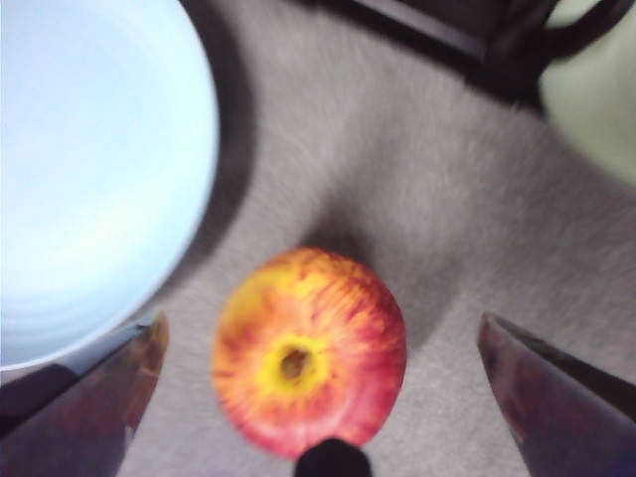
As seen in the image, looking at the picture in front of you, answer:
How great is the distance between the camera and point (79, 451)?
2.92 inches

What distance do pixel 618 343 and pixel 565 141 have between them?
0.093 metres

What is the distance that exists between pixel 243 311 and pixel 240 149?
9.2 cm

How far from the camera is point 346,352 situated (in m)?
0.139

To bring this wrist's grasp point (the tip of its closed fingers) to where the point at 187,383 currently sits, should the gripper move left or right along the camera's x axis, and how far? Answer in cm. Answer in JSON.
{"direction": "left", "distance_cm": 3.5}

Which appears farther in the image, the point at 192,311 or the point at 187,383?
the point at 192,311

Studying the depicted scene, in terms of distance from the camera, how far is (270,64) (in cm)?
21.1

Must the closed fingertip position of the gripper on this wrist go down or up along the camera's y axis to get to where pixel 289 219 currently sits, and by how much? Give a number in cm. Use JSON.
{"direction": "up", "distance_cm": 3.4}

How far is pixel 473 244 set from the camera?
0.667 ft

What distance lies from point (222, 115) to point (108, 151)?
54mm

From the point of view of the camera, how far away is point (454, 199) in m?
0.205

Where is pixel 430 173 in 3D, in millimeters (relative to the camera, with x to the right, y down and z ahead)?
(48, -29, 205)

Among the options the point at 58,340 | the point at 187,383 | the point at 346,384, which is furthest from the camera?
the point at 58,340

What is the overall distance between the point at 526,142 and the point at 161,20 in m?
0.170

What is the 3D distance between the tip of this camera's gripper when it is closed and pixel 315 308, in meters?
0.008

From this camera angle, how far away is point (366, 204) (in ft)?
0.676

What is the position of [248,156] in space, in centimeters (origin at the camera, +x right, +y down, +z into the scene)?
(-3.6, -3.8, 20.9)

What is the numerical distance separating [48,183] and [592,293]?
0.829 feet

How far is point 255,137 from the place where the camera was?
0.210 metres

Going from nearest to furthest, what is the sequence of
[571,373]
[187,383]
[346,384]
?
1. [571,373]
2. [187,383]
3. [346,384]

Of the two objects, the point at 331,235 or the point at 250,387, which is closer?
the point at 250,387

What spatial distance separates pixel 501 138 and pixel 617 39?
0.057 metres

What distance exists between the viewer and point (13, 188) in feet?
0.688

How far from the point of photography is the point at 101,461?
81 millimetres

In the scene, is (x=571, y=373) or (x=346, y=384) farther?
(x=346, y=384)

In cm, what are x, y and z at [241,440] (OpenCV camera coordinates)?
(-3.9, 9.5, 20.9)

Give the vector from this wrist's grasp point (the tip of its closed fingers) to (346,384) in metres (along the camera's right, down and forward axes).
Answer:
(0.006, 0.020, 0.006)
